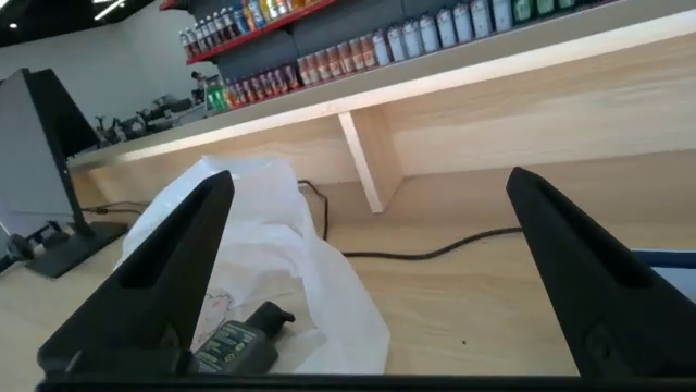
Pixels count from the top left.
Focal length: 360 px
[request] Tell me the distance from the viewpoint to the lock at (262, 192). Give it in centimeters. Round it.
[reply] not in frame
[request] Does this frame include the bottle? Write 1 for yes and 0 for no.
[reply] 1
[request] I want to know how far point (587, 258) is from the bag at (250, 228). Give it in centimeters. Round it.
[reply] ~39 cm
